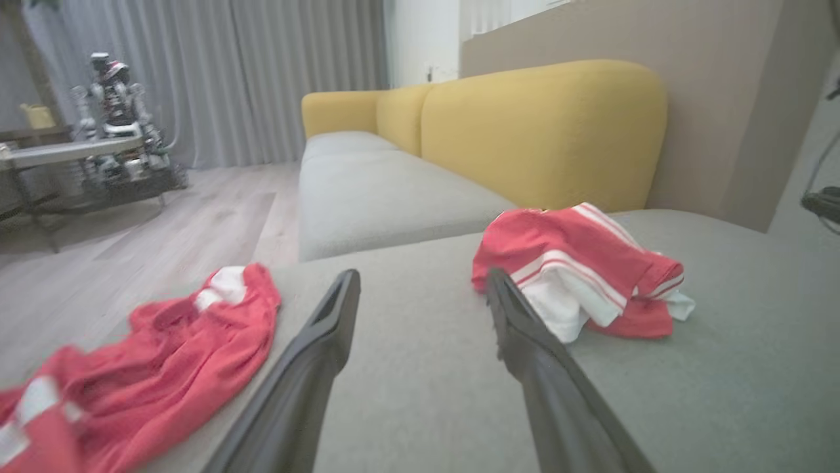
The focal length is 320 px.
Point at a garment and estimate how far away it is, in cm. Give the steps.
Pixel: (596, 283)
Edges: (493, 222), (672, 330)
Size in the image = √((672 − 493)² + (330 − 222)²) = 209 px
Real size ≈ 20.3 cm
Depth = focal length × real size / size in the image = 320 × 20.3 / 209 = 31.1 cm
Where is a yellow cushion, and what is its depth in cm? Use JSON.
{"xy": [401, 100], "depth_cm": 190.7}
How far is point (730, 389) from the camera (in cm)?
26.0
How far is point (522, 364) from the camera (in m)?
0.078
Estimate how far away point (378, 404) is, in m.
0.260
